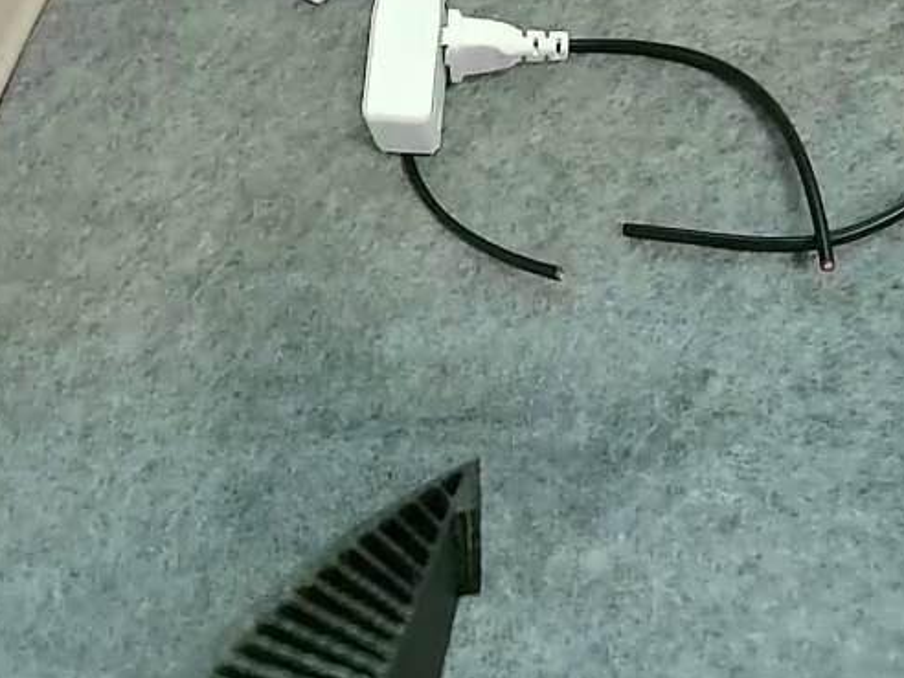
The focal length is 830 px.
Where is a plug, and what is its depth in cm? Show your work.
Pixel: (497, 46)
Opposite edges: (445, 45), (568, 45)
Size in the image = 568 - 445 = 123 px
Physical size ≈ 3.9 cm
Distance from the camera = focal length · physical size / size in the image = 830 · 3.9 / 123 = 26.3 cm
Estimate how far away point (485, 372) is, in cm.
23.8
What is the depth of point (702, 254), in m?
0.23
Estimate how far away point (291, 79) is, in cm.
30.5
